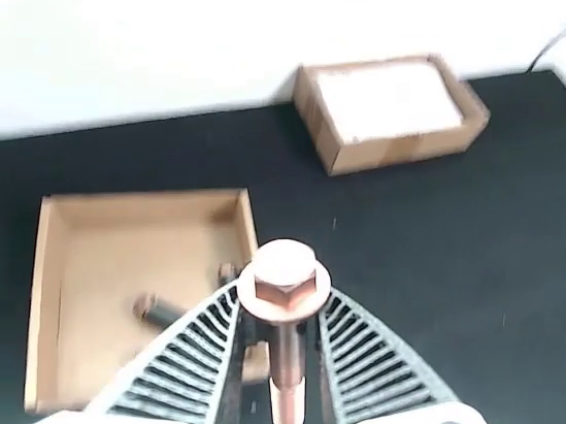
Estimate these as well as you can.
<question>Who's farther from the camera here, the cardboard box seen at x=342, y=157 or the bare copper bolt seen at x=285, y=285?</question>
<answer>the cardboard box</answer>
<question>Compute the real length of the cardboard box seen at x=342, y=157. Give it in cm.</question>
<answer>approximately 22.0 cm</answer>
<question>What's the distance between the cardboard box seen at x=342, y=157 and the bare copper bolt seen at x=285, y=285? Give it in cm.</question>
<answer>approximately 41.0 cm</answer>
